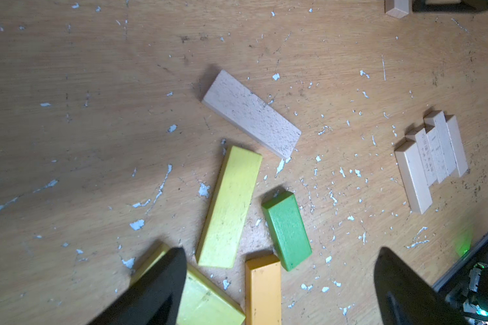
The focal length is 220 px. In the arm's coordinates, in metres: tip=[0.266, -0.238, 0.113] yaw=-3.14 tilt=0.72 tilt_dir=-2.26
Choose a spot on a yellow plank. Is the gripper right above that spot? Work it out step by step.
Yellow plank: at (229, 206)
Going straight down, the gripper lands at: (220, 209)
Offset right in the image ~ 0.007 m
Offset up in the image ~ 0.001 m
Image right, in the arm's axes = (cos(yaw), sin(yaw)) = (cos(-3.14), sin(-3.14)) = (-1.000, -0.002)
Image up, in the arm's axes = (-sin(yaw), cos(yaw)) = (0.002, -1.000)
Move = offset right * image right + offset up * image up = 0.007 * (-1.000, -0.002) + 0.001 * (0.002, -1.000) = (-0.007, -0.001) m
New position = tip + move = (0.266, -0.238) + (-0.007, -0.001) = (0.259, -0.239) m
Distance to move = sqrt((-0.007)**2 + (-0.001)**2) = 0.007 m
Lined up (within 0.02 m)? 0.007 < 0.02, so yes
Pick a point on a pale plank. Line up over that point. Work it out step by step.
Pale plank: at (251, 114)
Going straight down, the gripper lands at: (220, 209)
Offset right in the image ~ 0.025 m
Offset up in the image ~ 0.073 m
Image right, in the arm's axes = (cos(yaw), sin(yaw)) = (cos(-3.14), sin(-3.14)) = (-1.000, -0.002)
Image up, in the arm's axes = (-sin(yaw), cos(yaw)) = (0.002, -1.000)
Move = offset right * image right + offset up * image up = 0.025 * (-1.000, -0.002) + 0.073 * (0.002, -1.000) = (-0.025, -0.073) m
New position = tip + move = (0.266, -0.238) + (-0.025, -0.073) = (0.241, -0.311) m
Distance to move = sqrt((-0.025)**2 + (-0.073)**2) = 0.077 m
Lined up before moving (within 0.02 m)? 0.077 >= 0.02, so no
